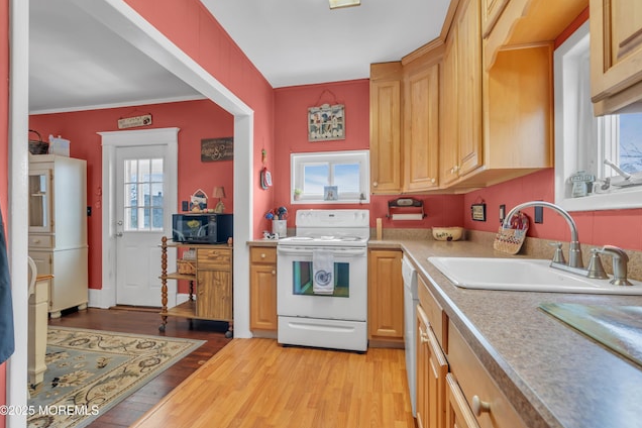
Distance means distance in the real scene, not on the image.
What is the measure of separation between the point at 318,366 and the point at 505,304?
1773mm

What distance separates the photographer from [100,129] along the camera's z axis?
3.65 meters

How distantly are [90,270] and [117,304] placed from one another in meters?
0.55

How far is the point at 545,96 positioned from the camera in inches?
56.0

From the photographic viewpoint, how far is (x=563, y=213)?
1047 mm

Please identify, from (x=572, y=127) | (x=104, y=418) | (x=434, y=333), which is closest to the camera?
(x=434, y=333)

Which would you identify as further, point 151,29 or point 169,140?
point 169,140

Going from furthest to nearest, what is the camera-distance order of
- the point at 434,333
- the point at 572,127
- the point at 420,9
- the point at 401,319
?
1. the point at 401,319
2. the point at 420,9
3. the point at 572,127
4. the point at 434,333

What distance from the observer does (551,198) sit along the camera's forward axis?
1.45 m

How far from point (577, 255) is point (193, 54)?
2232 millimetres

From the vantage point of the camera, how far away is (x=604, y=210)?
44.0 inches

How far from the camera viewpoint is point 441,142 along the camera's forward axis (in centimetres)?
233

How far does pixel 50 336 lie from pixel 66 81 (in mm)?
2521

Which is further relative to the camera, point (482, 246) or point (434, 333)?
point (482, 246)

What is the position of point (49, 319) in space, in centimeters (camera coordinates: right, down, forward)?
(-296, 115, 317)

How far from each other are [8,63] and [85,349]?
2420 mm

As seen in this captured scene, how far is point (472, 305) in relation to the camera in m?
0.75

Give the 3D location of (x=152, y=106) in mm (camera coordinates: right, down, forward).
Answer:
(-2038, -1304, 3526)

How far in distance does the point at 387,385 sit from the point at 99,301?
11.7ft

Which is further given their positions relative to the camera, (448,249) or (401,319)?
(401,319)

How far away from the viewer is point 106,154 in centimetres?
359

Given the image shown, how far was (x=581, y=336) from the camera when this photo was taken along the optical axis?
0.55 m

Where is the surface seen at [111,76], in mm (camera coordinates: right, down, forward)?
(-2074, -1365, 2880)
